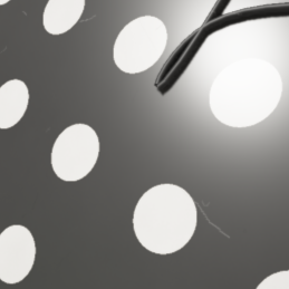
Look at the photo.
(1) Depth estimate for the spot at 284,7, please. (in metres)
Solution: approx. 0.146 m
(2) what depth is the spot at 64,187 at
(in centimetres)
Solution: approx. 17.5 cm
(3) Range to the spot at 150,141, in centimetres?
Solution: approx. 16.0 cm
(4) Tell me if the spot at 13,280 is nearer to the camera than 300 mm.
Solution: yes
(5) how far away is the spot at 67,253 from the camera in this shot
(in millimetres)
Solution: approx. 164 mm
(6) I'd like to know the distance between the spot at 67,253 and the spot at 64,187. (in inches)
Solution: approx. 1.2 in
